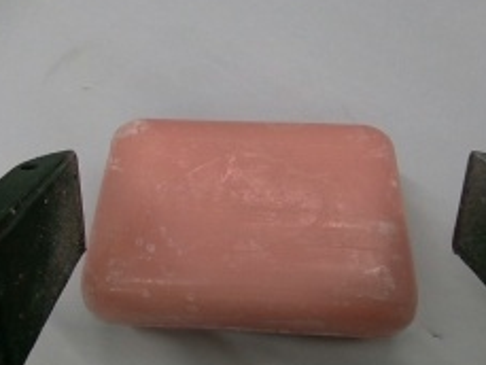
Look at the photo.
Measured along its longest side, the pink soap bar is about 7.3 centimetres.
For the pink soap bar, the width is 5.1 centimetres.
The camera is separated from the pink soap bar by 10.6 centimetres.
